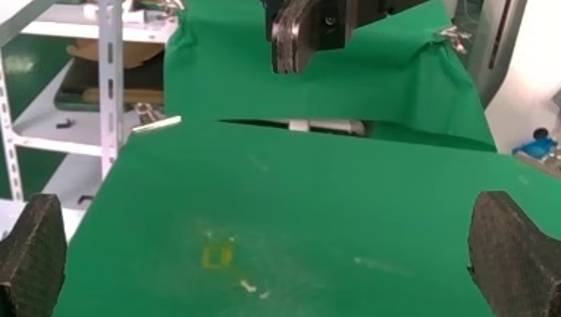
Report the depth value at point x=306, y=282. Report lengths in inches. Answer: 26.0 in.
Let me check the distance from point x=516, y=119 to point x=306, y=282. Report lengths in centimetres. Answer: 149.5 cm.
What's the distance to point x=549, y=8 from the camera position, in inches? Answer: 70.4 in.
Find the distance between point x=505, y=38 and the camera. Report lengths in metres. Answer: 1.897 m.
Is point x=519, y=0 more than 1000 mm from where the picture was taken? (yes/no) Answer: Yes.
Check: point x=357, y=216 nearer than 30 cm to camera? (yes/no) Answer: No.
